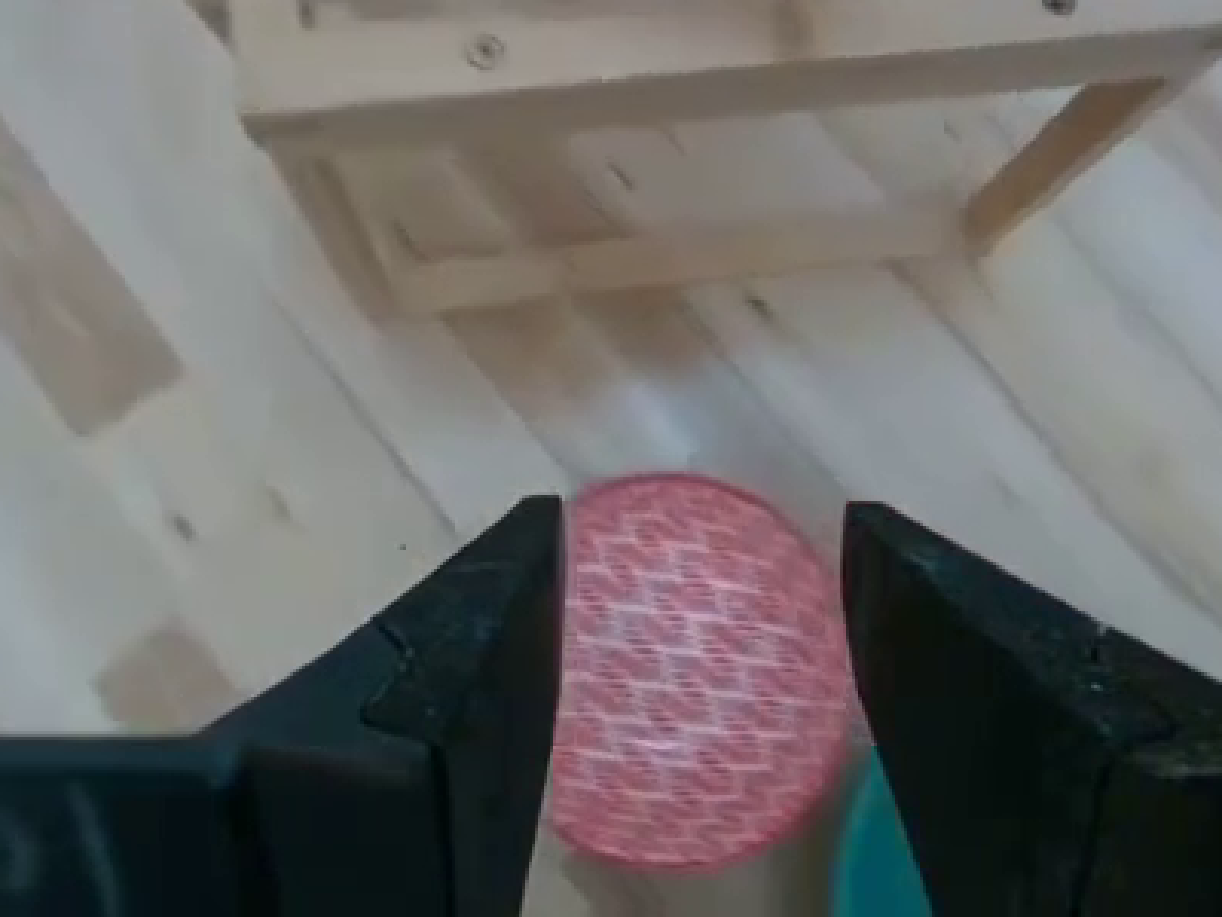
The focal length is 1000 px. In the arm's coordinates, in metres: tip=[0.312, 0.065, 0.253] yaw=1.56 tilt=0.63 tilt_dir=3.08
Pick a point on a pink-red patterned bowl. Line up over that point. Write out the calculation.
Pink-red patterned bowl: pixel (707, 677)
Where the gripper would land: (629, 608)
Offset right in the picture ~ 0.023 m
Offset up in the picture ~ -0.021 m
Picture right, in the arm's axes = (cos(yaw), sin(yaw)) = (cos(1.56), sin(1.56)) = (0.011, 1.000)
Picture up, in the arm's axes = (-sin(yaw), cos(yaw)) = (-1.000, 0.011)
Move = offset right * picture right + offset up * picture up = 0.023 * (0.011, 1.000) + (-0.021) * (-1.000, 0.011) = (0.021, 0.023) m
Goal = tip + move = (0.312, 0.065) + (0.021, 0.023) = (0.333, 0.088) m
Length of the move = sqrt(0.021**2 + 0.023**2) = 0.031 m
Lined up before moving (within 0.02 m)? 0.031 >= 0.02, so no
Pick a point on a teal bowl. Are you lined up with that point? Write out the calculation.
Teal bowl: pixel (869, 875)
Where the gripper would land: (629, 608)
Offset right in the picture ~ 0.084 m
Offset up in the picture ~ -0.086 m
Picture right, in the arm's axes = (cos(yaw), sin(yaw)) = (cos(1.56), sin(1.56)) = (0.011, 1.000)
Picture up, in the arm's axes = (-sin(yaw), cos(yaw)) = (-1.000, 0.011)
Move = offset right * picture right + offset up * picture up = 0.084 * (0.011, 1.000) + (-0.086) * (-1.000, 0.011) = (0.087, 0.083) m
Goal = tip + move = (0.312, 0.065) + (0.087, 0.083) = (0.399, 0.148) m
Length of the move = sqrt(0.087**2 + 0.083**2) = 0.120 m
Lined up (within 0.02 m)? 0.120 >= 0.02, so no
